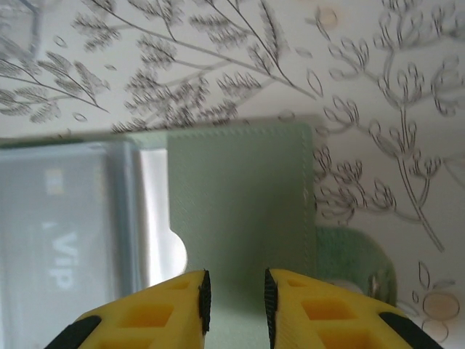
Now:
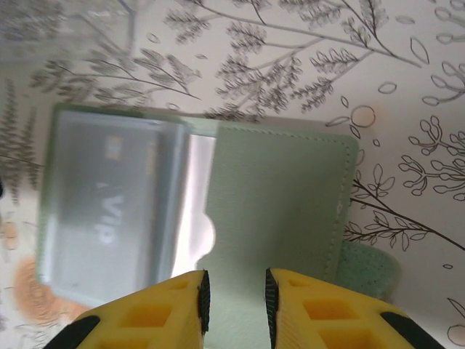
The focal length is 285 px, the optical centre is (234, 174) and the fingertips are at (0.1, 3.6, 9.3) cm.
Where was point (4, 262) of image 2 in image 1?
out of view
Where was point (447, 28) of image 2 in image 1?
[338, 65]
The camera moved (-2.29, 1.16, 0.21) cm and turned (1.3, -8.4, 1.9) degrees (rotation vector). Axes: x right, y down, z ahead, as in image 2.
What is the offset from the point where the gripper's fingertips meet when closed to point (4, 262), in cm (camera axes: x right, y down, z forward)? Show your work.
Match in image 1: out of view, so can't triangulate
Estimated depth ≈ 17.8 cm
Right of the camera ≈ -14.6 cm
Down from the camera ≈ 5.6 cm
From the fingertips = (right, down, depth) - fingertips = (-14.6, 5.6, 17.8) - (0.1, 3.6, 9.3) = (-14.7, 2.0, 8.5) cm
Would closing now pinch that exact spot? no
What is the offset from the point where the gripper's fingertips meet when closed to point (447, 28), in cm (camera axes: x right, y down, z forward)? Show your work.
Match in image 1: (338, 65)
Lens distortion: small
Without the rotation = (338, 65) rotated by (-1.3, 8.4, -1.9) degrees = (383, 61)
Parallax in x = 383 - 447 = -64 px
Pixels from centre = 383 - 234 = 149 px
Depth = (focal length × move right - pixels from centre × move ahead) / parallax = (285 × (-2.29) - 149 × 0.21) / (-64) = (-652.65 - 31.29) / (-64) = -683.94 / (-64) = 10.7 cm
Right of the camera = (x - centre x) × depth / focal length = (447 - 234) × 10.7 / 285 = 8.0 cm
Down from the camera = (y - centre y) × depth / focal length = (28 - 174) × 10.7 / 285 = -5.5 cm
From the fingertips = (right, down, depth) - fingertips = (8.0, -5.5, 10.7) - (0.1, 3.6, 9.3) = (7.9, -9.1, 1.4) cm
Would closing now pinch that exact spot? no
